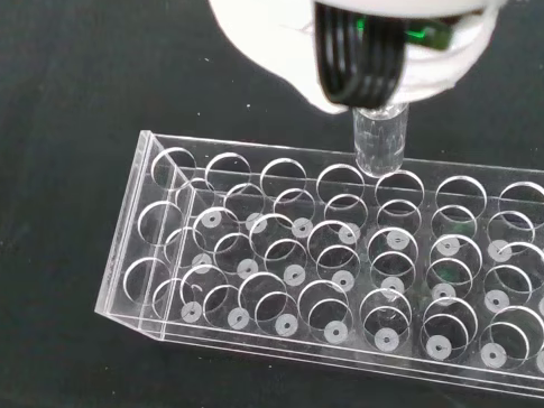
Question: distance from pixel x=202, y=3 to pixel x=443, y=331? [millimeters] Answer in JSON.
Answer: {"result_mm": 225}

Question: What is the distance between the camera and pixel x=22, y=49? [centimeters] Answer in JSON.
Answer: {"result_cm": 40.0}

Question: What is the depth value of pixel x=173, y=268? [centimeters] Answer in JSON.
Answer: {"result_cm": 33.0}

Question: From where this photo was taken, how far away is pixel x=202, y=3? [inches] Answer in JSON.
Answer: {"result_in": 15.5}

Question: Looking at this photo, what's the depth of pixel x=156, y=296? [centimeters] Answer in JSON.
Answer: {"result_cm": 31.2}

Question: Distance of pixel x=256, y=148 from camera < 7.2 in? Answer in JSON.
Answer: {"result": false}

